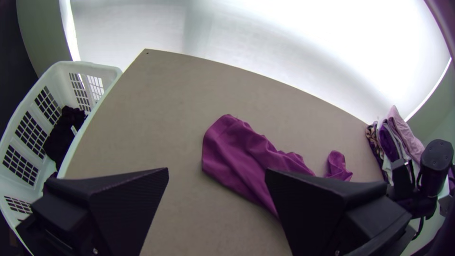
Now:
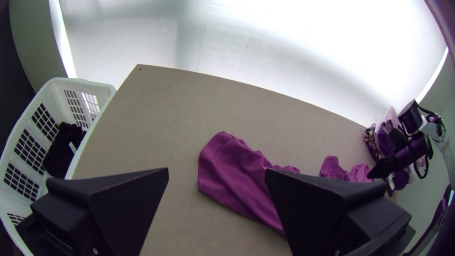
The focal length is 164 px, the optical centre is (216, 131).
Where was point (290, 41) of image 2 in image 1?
[297, 33]
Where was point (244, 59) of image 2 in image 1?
[250, 48]
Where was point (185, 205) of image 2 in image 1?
[187, 185]
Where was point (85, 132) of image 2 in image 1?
[87, 116]
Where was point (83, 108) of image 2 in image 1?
[87, 92]
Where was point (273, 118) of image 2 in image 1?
[277, 106]
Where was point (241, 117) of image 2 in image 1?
[246, 103]
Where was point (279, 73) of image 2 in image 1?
[284, 64]
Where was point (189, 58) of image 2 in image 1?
[196, 44]
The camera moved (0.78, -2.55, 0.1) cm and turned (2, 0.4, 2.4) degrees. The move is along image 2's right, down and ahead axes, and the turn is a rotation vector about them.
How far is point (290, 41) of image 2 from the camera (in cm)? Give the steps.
Match in image 1: (297, 33)
Lens distortion: too large to triangulate
Estimated depth ≈ 41.7 cm
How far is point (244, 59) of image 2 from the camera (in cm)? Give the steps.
Match in image 1: (250, 48)
Lens distortion: too large to triangulate
Estimated depth ≈ 49.1 cm
